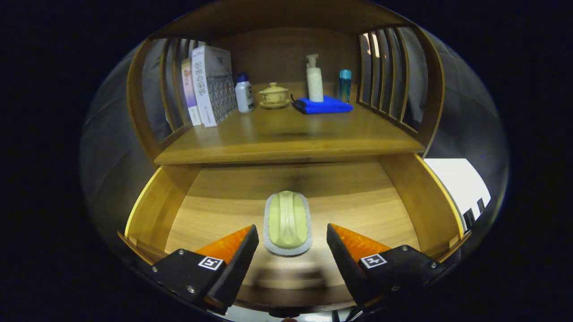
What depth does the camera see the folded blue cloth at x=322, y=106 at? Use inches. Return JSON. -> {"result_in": 12.7}
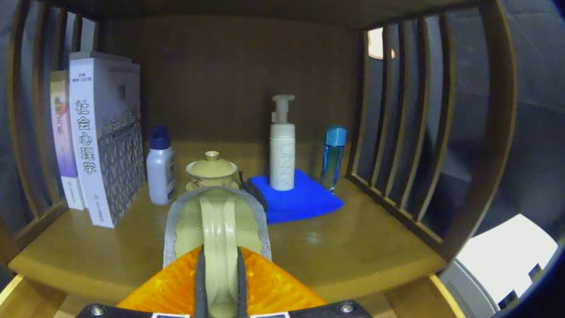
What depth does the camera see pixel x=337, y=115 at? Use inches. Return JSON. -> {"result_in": 20.1}
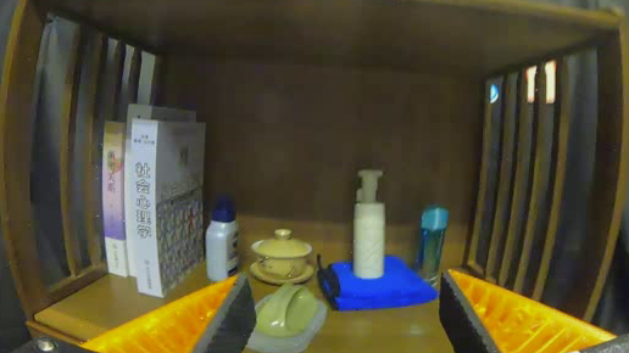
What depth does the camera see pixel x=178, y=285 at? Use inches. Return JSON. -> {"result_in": 19.5}
